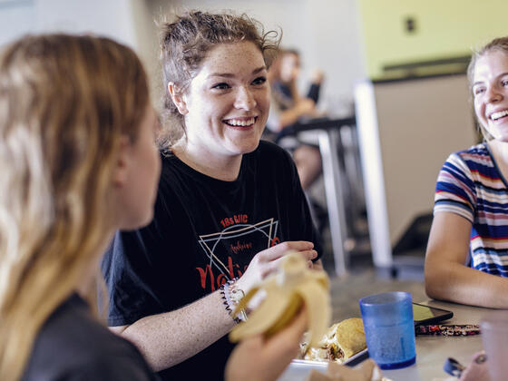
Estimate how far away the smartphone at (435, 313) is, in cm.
99.6
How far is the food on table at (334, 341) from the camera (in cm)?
90.6
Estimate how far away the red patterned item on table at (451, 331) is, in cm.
93.7
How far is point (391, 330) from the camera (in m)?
0.83
